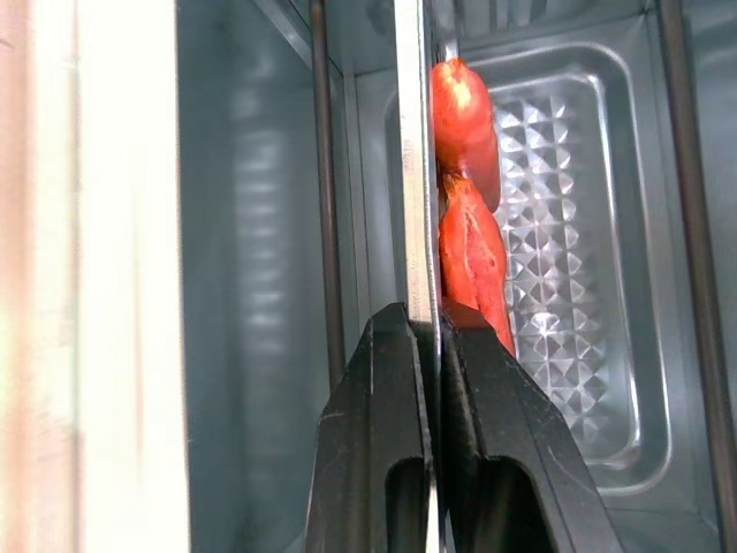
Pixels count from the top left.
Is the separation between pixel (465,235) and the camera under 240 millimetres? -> Yep
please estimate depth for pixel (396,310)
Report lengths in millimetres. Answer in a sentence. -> Along the camera's viewing axis, pixel (396,310) is 84 millimetres out.
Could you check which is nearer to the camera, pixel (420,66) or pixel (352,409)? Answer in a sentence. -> Of pixel (420,66) and pixel (352,409), the lower depth value goes to pixel (352,409).
